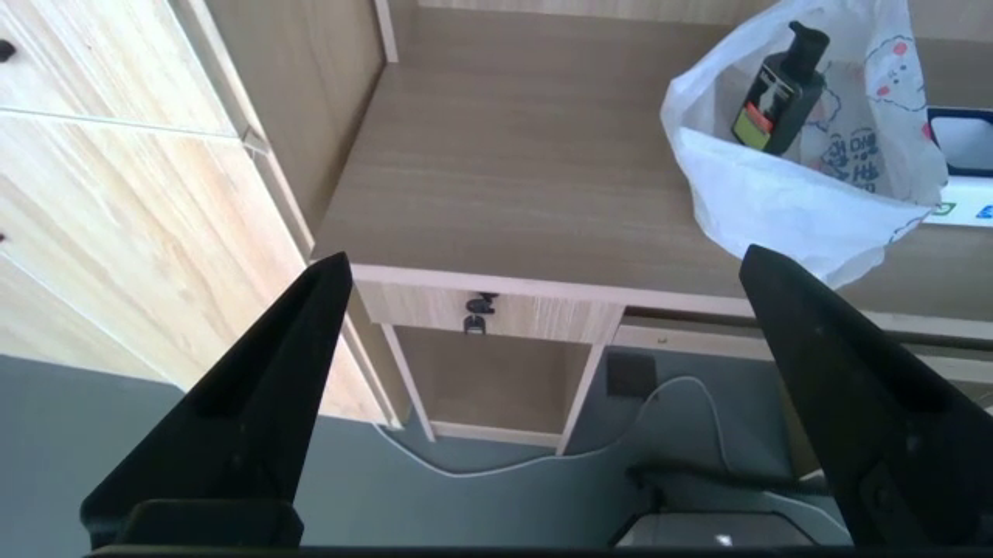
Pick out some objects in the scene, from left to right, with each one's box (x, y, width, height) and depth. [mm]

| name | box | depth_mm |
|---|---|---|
| light wooden cabinet | [0, 0, 236, 135] | 390 |
| light wooden cabinet | [0, 256, 160, 124] | 961 |
| light wooden cabinet | [0, 118, 304, 270] | 602 |
| white plastic bag | [661, 0, 287, 288] | 537 |
| black pump bottle | [732, 22, 98, 133] | 513 |

